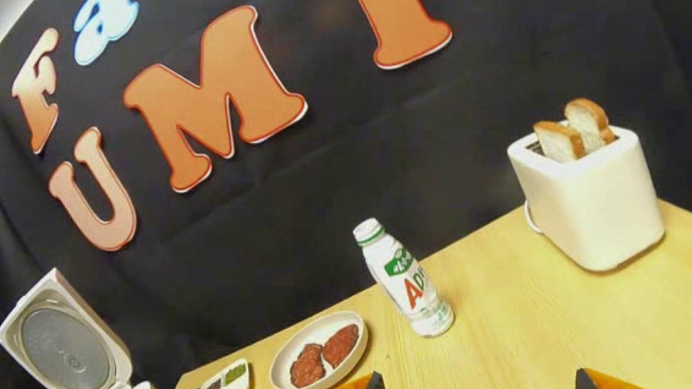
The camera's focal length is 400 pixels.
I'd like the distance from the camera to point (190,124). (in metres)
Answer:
Approx. 0.759 m
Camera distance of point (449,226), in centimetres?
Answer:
Approx. 77.1 cm
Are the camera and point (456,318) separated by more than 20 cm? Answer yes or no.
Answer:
Yes
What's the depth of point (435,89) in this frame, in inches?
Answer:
Approx. 27.1 in
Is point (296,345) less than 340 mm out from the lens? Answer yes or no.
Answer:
No
